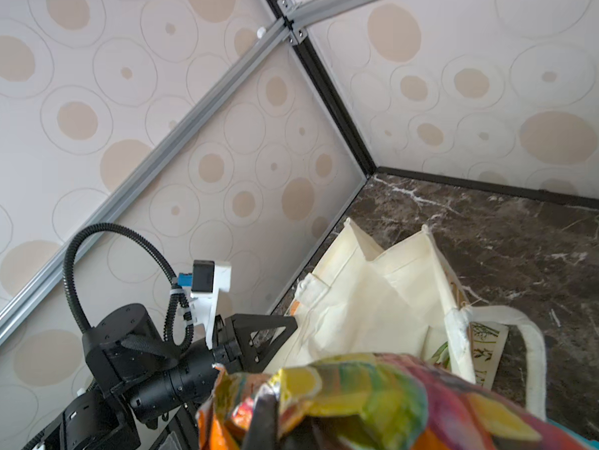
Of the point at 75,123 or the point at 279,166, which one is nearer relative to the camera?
the point at 75,123

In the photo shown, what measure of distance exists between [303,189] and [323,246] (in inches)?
5.75

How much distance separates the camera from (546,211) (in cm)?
60.5

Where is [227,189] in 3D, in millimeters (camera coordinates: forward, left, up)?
(731, 162, 74)

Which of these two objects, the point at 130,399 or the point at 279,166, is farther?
the point at 279,166

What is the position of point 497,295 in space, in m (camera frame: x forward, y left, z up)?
(0.565, -0.320, -0.108)

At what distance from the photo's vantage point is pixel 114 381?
34.0cm

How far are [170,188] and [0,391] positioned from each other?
1.421 ft

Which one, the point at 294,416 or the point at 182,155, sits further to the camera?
the point at 182,155

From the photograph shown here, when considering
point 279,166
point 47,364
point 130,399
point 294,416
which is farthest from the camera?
point 279,166

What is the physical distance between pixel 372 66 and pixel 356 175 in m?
0.327

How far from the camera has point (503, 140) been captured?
63.2 cm

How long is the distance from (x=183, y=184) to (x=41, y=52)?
296mm

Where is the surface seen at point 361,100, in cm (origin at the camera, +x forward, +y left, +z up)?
(78.9, -14.3, 27.4)

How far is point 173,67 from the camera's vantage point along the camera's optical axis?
0.606 m

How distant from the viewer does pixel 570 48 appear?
1.498ft

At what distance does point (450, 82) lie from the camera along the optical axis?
1.996ft

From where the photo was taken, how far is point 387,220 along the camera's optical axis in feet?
2.577

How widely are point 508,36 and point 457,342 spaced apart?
429 millimetres

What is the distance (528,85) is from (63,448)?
0.739 meters

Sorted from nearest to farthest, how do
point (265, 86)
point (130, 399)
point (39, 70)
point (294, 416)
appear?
point (294, 416) < point (130, 399) < point (39, 70) < point (265, 86)

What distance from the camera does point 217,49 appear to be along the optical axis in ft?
2.124

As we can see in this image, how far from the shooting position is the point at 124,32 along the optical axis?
1.792 ft
